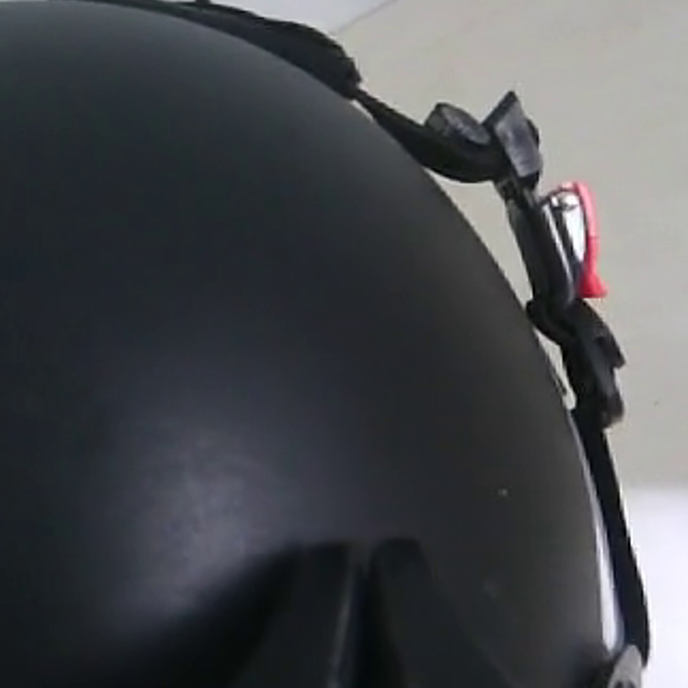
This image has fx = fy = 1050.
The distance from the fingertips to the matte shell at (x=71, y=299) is 1.9 inches.
